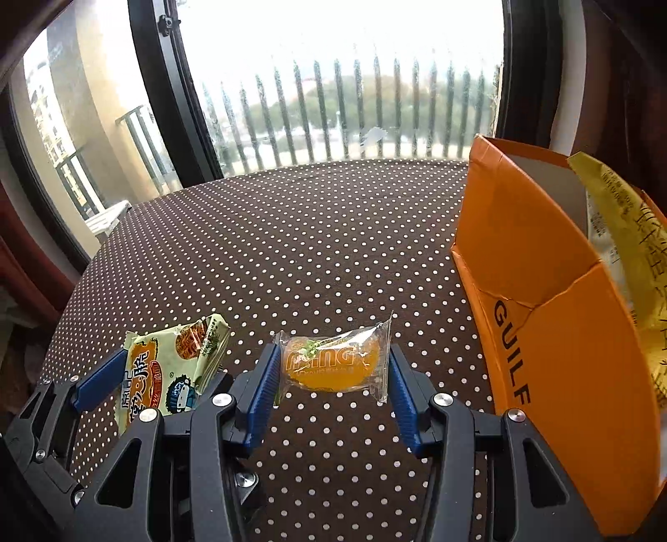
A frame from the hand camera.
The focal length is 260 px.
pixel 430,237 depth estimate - 23.6 centimeters.
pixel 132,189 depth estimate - 169.0 centimeters.
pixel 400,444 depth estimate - 12.8 centimeters.
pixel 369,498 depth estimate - 10.9 centimeters.
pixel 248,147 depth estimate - 53.5 centimeters.
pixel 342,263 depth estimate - 22.5 centimeters.
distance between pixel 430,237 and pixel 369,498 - 22.4 centimeters.
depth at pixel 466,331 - 17.0 centimeters.
